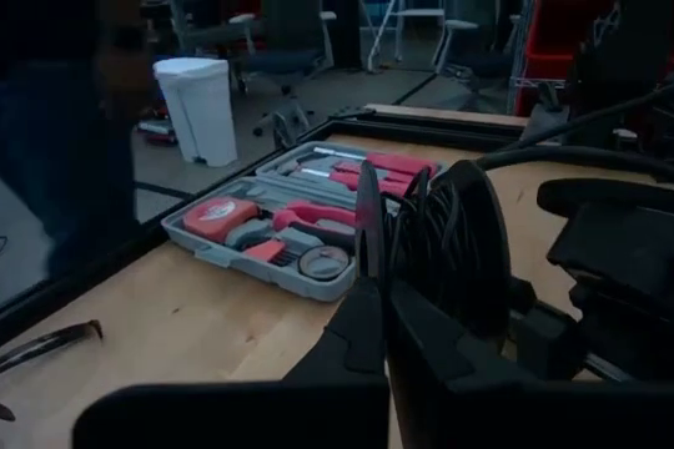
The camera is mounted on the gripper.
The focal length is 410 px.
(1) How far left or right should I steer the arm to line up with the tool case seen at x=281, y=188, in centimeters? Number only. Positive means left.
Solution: 8.5
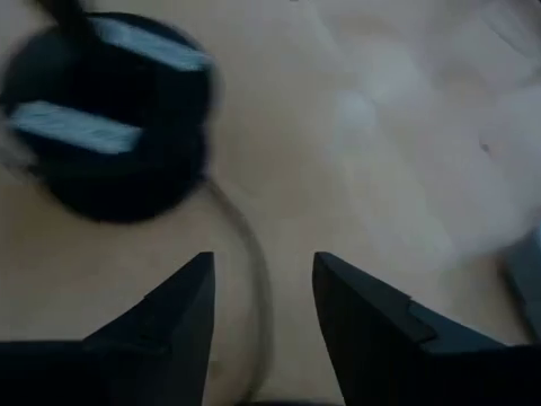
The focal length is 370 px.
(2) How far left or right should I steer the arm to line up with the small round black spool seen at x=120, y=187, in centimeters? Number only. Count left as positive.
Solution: 4.5
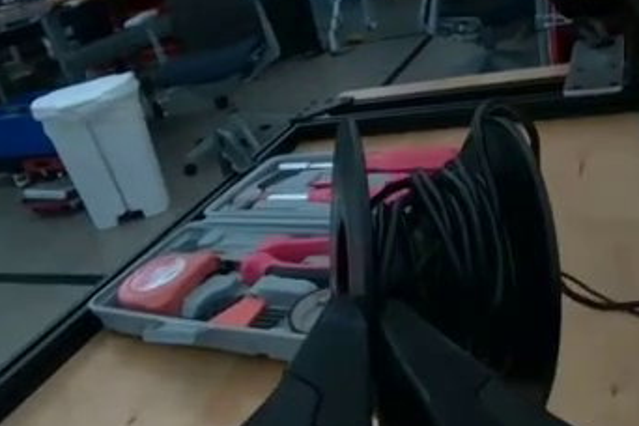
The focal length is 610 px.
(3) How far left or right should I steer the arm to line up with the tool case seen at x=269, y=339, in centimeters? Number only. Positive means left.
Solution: 4.3
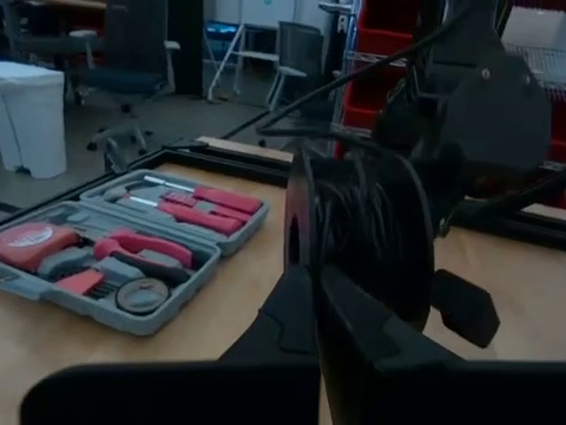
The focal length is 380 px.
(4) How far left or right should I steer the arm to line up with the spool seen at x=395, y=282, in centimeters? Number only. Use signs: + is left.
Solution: -2.7
